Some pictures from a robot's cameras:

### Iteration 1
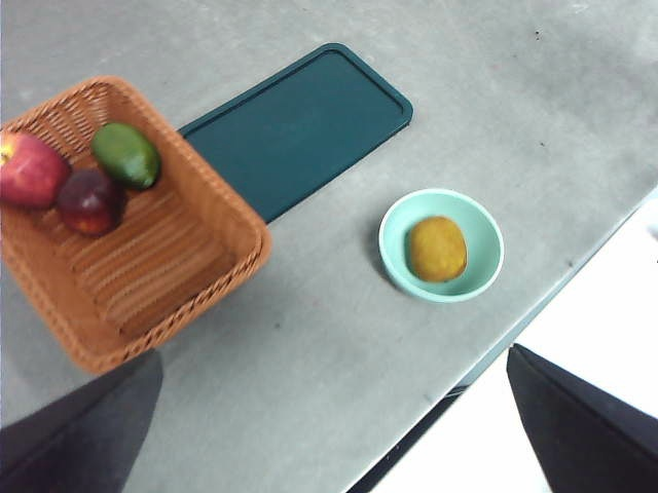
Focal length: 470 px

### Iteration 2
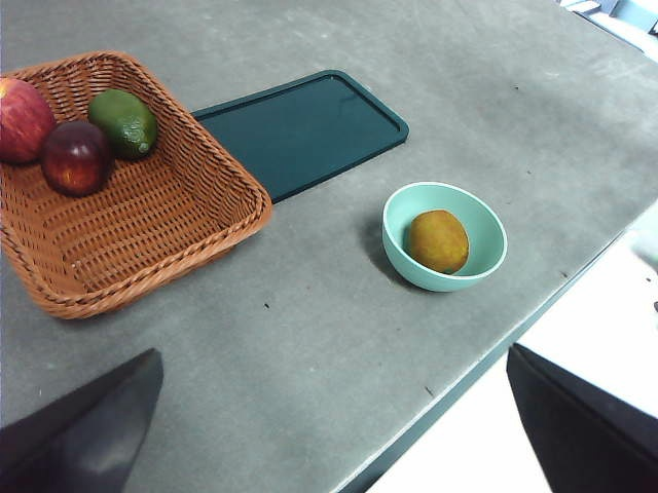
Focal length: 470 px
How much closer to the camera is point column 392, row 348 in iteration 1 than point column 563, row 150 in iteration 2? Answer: 19.6 cm.

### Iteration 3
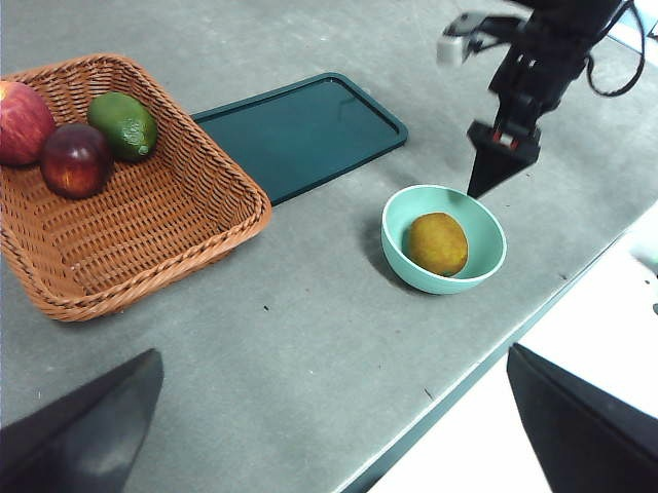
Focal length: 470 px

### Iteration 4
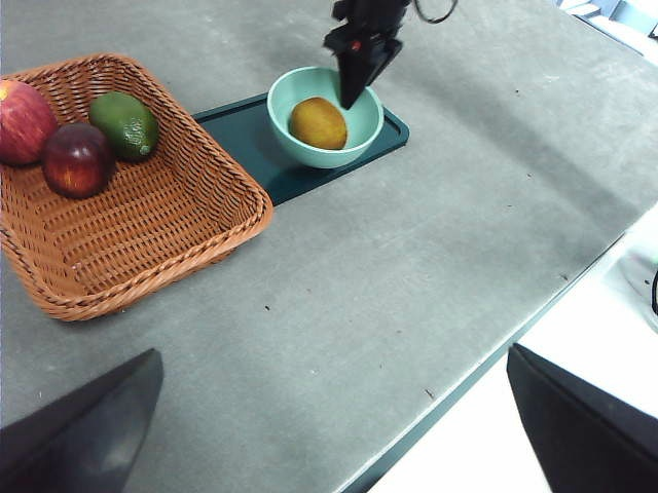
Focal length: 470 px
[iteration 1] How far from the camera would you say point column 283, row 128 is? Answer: 57.1 cm.

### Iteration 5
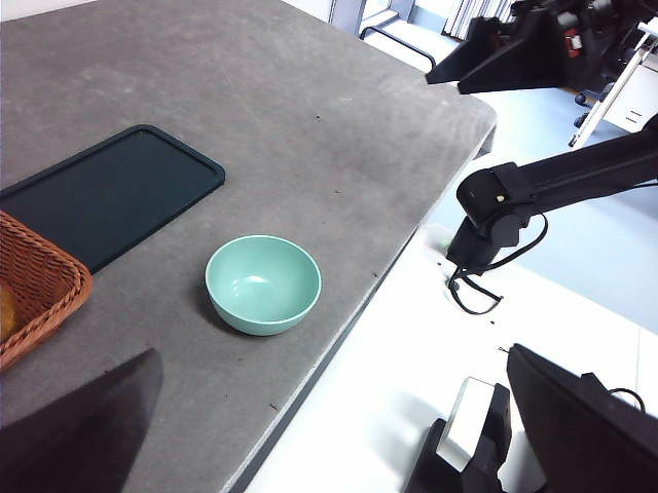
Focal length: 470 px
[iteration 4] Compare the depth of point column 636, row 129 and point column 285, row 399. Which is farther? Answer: Point column 636, row 129.
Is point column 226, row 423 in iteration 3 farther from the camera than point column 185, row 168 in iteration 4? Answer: No.
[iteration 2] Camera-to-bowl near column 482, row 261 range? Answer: 45.9 cm.
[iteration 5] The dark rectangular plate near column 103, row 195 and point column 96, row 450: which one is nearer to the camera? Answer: Point column 96, row 450.
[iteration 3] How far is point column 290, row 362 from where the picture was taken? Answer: 39.1 cm.
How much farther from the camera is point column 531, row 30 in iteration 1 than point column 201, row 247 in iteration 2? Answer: 30.5 cm.
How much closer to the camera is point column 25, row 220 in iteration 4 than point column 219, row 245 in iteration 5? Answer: 18.9 cm.
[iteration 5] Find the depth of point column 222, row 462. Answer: 40.8 cm.
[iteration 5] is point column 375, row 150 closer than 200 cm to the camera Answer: Yes.
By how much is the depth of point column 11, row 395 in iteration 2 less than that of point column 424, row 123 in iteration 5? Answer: 57.4 cm.
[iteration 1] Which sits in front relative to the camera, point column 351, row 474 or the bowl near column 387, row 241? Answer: Point column 351, row 474.
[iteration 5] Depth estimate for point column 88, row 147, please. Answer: 64.2 cm.
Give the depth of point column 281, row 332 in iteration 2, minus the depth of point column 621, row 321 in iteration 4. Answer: -7.4 cm.
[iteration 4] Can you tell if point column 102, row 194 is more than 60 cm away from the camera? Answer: No.
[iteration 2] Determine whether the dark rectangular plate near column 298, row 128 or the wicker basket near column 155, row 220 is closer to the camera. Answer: The wicker basket.
